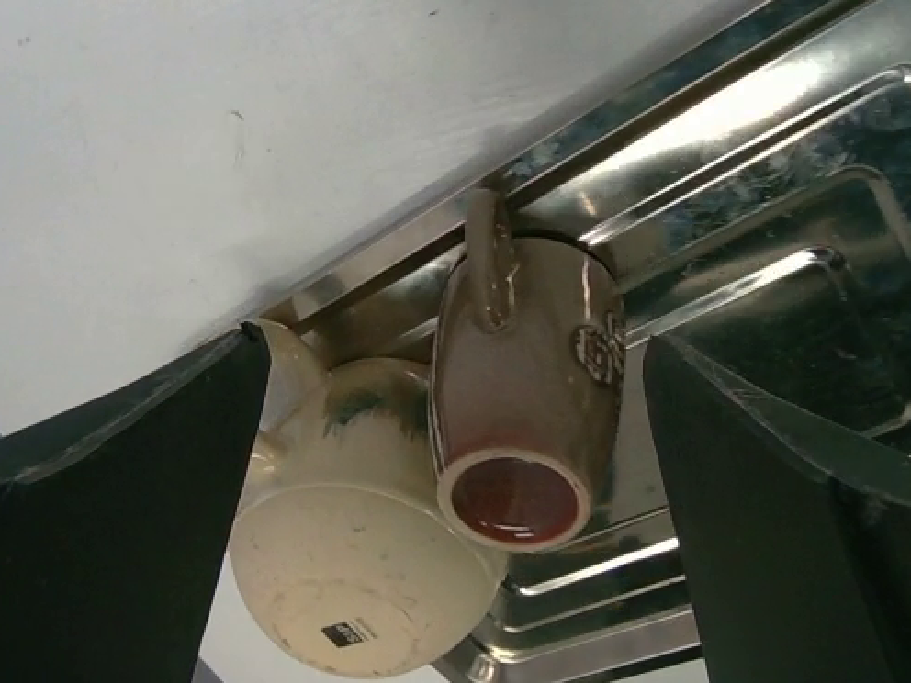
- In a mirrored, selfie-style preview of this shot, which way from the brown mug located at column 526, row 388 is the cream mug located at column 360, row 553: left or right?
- right
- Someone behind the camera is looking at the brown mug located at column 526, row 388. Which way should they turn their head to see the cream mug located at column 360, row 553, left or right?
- left
